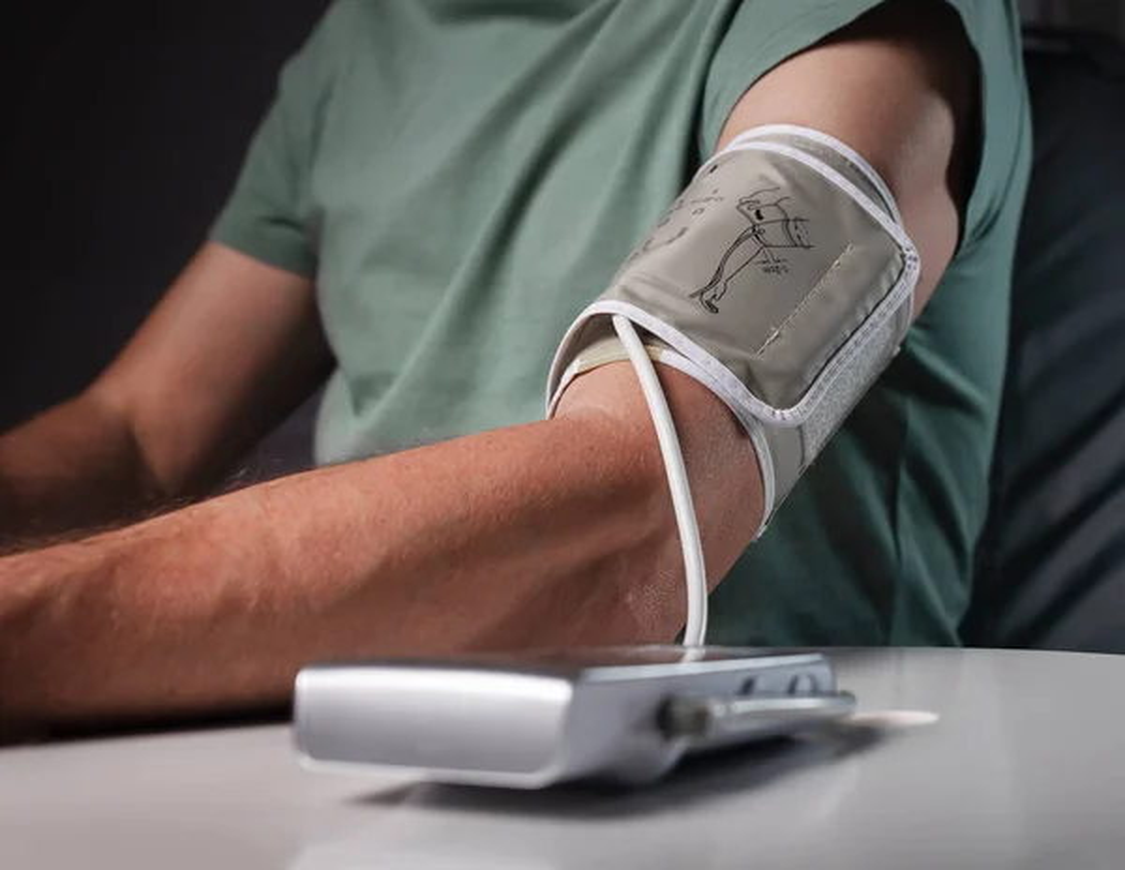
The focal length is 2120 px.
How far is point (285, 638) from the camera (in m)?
0.75
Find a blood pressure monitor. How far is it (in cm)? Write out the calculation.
Location: (557, 713)
Edge pixels: (295, 724), (850, 698)
Size in pixels = √((850 − 295)² + (724 − 698)²) = 556 px
True size ≈ 15.0 cm
Distance from the camera = focal length × true size / size in pixels = 2120 × 15.0 / 556 = 57.2 cm
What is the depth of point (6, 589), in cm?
72.4
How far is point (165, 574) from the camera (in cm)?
73.9
